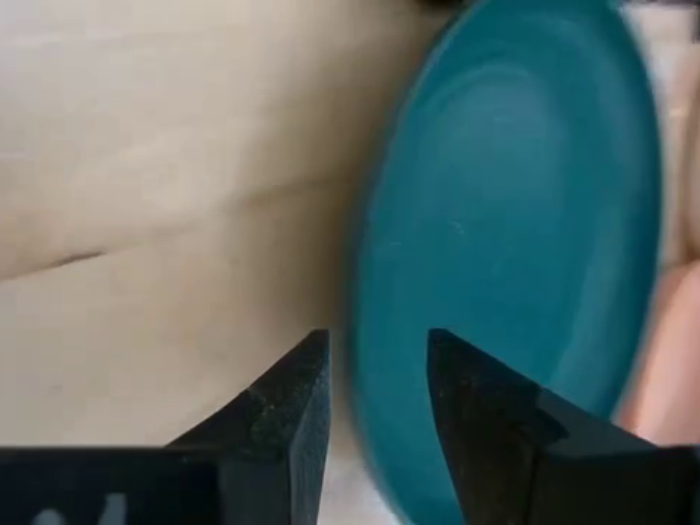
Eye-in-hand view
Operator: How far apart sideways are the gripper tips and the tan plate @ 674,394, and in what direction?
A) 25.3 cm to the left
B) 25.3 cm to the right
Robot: B
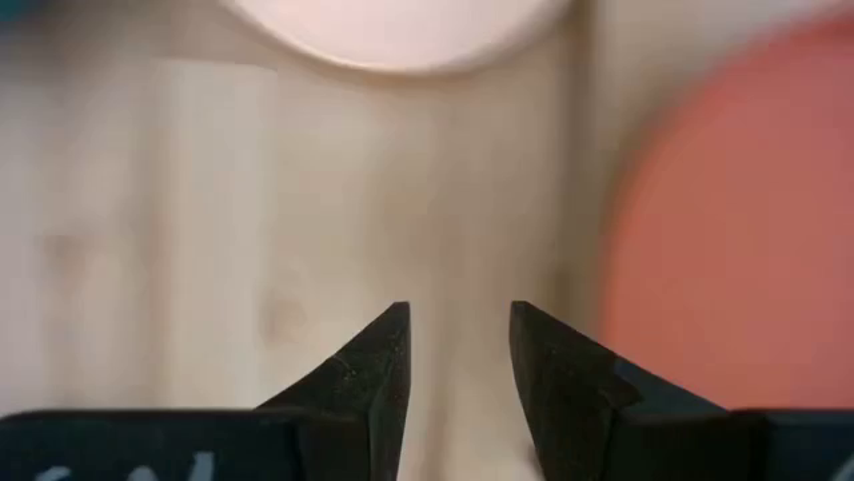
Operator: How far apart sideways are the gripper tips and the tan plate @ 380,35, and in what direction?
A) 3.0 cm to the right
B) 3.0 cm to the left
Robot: B
